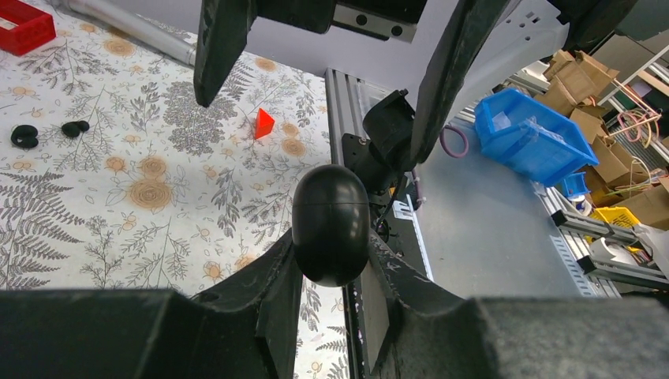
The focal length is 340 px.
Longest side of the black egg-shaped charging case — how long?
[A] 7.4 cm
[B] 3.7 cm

B

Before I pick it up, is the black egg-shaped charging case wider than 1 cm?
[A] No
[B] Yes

B

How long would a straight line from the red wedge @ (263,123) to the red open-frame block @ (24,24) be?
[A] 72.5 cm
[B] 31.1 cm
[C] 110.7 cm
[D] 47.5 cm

B

